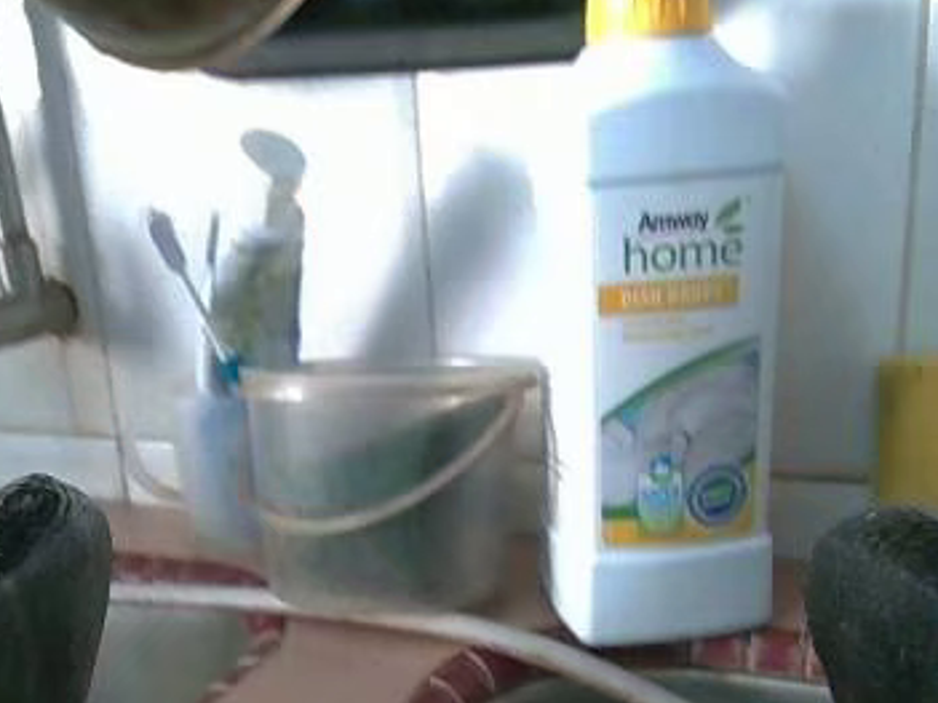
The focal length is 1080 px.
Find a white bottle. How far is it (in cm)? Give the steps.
Location: (666, 348)
Endpoints: (564, 295), (775, 301)
Size in pixels = √((775 - 564)² + (301 - 295)²) = 211 px
Real size ≈ 6.8 cm
Depth = focal length · real size / size in pixels = 1080 · 6.8 / 211 = 34.8 cm
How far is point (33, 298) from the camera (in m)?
0.552
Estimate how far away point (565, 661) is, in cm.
38.2
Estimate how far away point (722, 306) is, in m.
0.348
